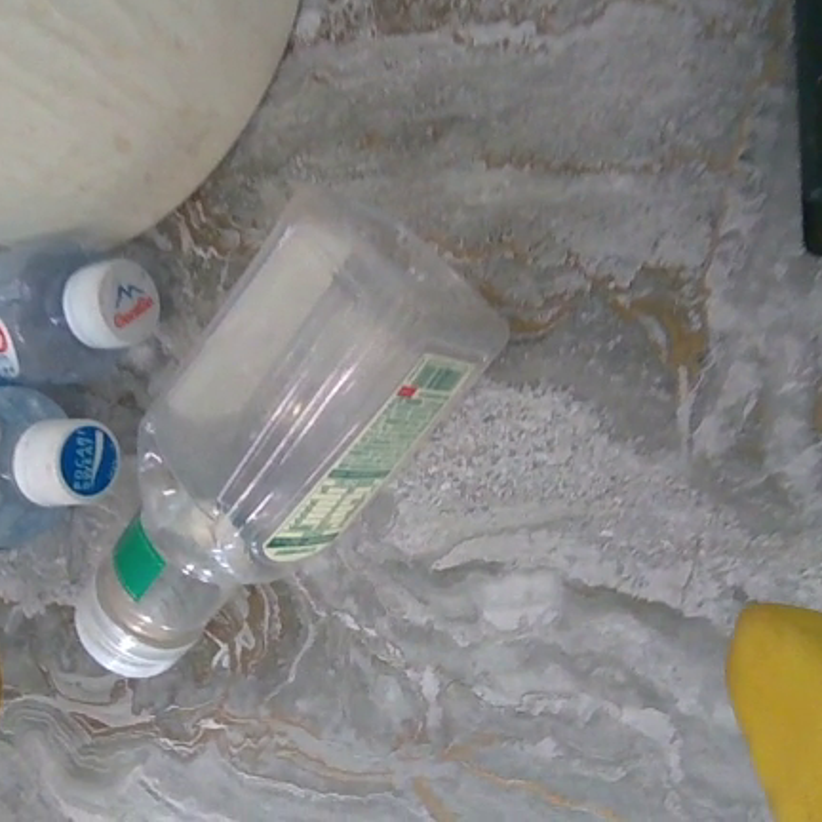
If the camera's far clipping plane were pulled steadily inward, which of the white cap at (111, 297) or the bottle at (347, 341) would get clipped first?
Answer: the white cap
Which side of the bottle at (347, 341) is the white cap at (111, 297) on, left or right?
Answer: left
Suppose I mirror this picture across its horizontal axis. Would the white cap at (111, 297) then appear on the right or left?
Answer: left
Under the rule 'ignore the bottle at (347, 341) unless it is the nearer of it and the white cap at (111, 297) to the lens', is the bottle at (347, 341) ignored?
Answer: no
